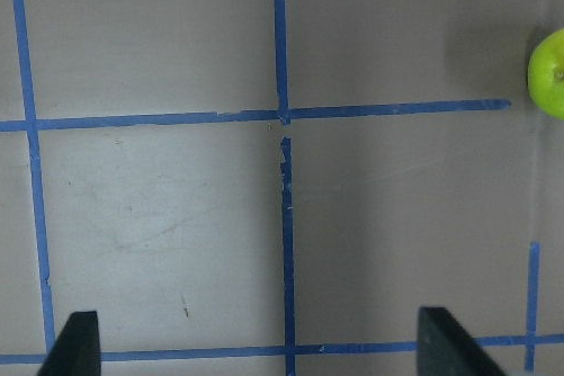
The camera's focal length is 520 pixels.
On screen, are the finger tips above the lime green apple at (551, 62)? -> no
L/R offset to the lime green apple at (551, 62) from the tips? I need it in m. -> 0.273 m right
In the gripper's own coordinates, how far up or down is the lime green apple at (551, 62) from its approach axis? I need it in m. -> 0.085 m up
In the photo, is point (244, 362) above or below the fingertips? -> below
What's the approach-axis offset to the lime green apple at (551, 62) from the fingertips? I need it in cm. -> 29.8 cm
